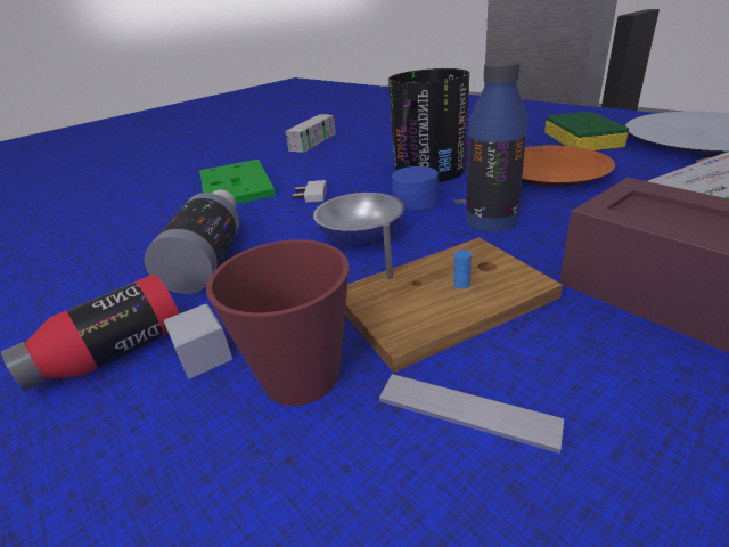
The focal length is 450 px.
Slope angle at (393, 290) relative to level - 0 degrees
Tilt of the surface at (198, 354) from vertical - 0 degrees
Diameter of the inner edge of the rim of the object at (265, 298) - 7.5 cm
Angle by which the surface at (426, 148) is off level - 89 degrees
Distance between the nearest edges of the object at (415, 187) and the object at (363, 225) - 3.0 cm
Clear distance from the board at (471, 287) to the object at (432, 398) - 0.5 cm
